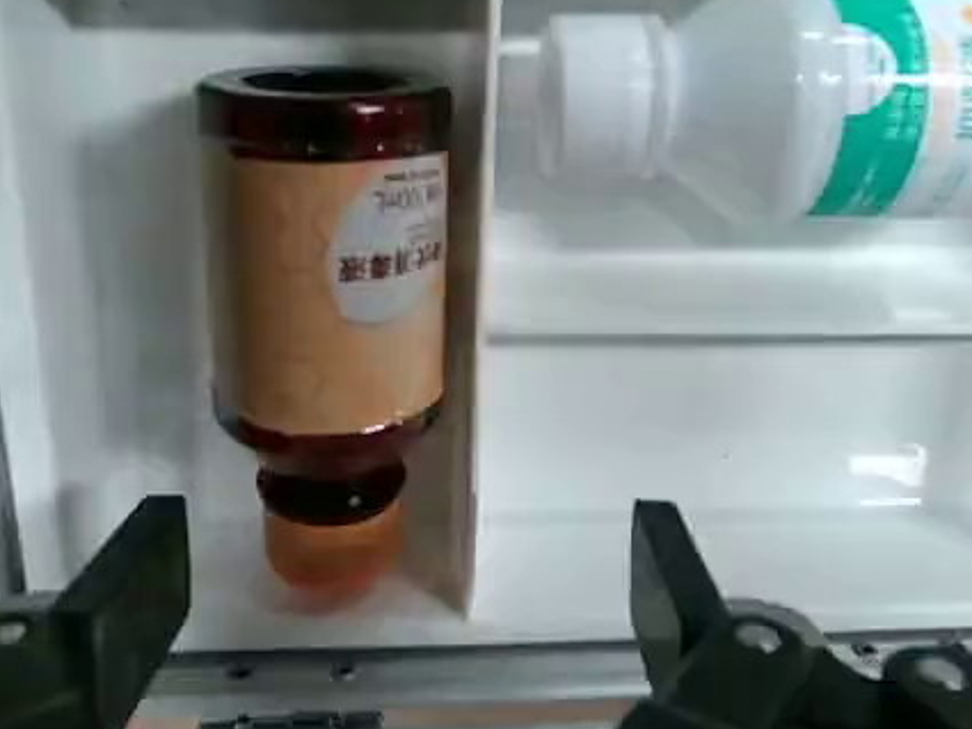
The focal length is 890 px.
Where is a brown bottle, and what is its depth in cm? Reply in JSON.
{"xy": [328, 156], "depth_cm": 14.0}
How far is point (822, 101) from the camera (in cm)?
14.2
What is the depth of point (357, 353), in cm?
15.2
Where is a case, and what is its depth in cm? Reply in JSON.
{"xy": [911, 428], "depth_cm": 21.4}
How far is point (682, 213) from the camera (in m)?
0.188
